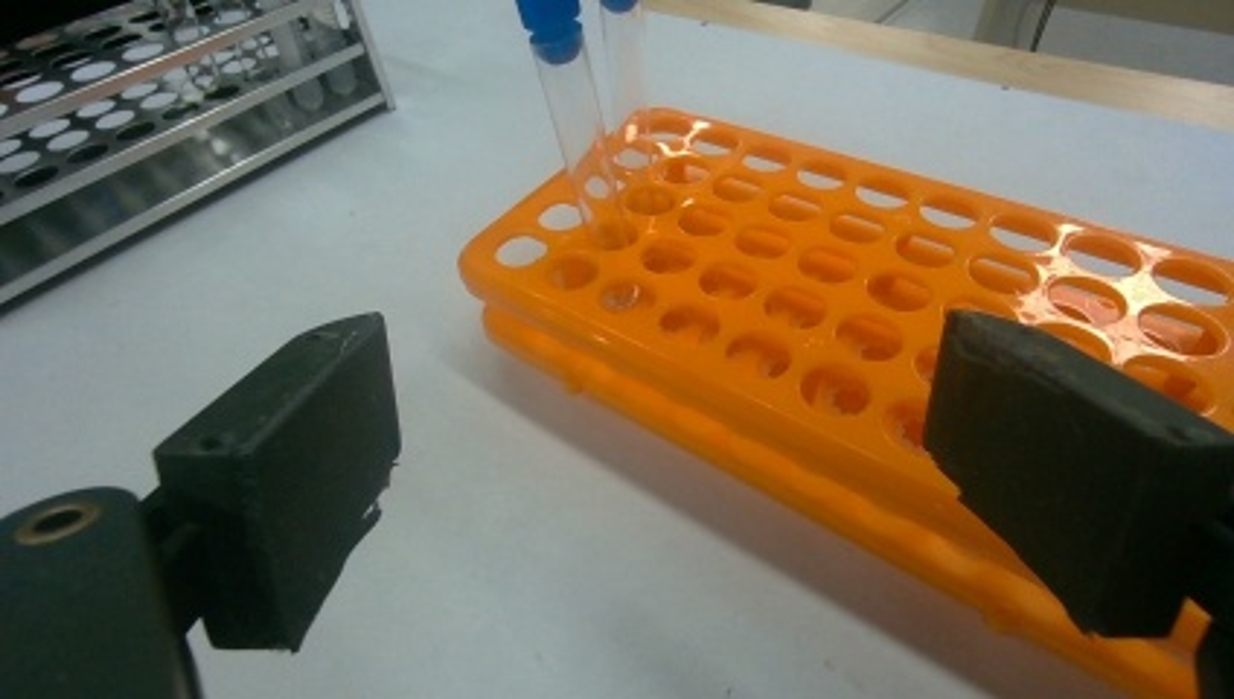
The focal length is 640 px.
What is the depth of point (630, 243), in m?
0.217
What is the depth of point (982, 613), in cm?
16.2
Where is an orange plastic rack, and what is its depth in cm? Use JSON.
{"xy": [746, 327], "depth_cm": 18.1}
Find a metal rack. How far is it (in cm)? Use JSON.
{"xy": [155, 100], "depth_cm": 31.8}
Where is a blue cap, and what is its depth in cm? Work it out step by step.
Location: (560, 36)
Edge pixels: (528, 32), (580, 32)
Size in pixels = 580 - 528 = 52 px
Real size ≈ 1.3 cm
Distance = focal length * real size / size in pixels = 640 * 1.3 / 52 = 16.0 cm
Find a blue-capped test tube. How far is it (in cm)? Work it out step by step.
Location: (571, 123)
Edge pixels: (556, 127), (601, 116)
Size in pixels = sqrt((601 - 556)^2 + (127 - 116)^2) = 46 px
Real size ≈ 1.3 cm
Distance = focal length * real size / size in pixels = 640 * 1.3 / 46 = 18.1 cm
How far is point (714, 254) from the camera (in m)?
0.204
